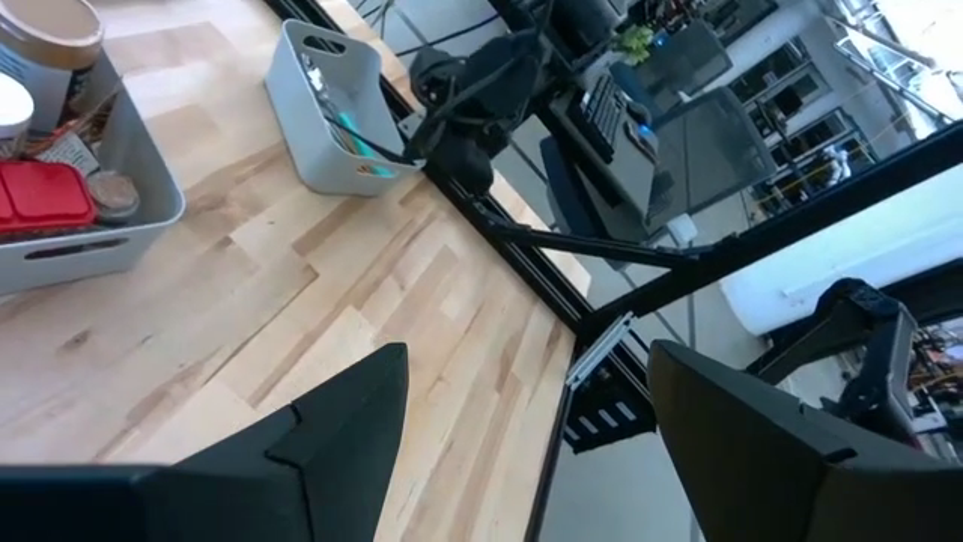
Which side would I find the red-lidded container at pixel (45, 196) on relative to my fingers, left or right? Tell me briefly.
With the gripper as reference, the red-lidded container at pixel (45, 196) sits to the left.

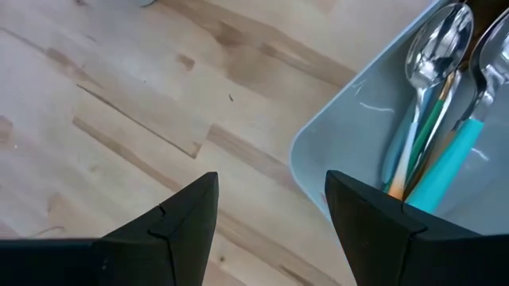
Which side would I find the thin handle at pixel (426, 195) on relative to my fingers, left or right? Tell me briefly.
With the gripper as reference, the thin handle at pixel (426, 195) sits to the right.

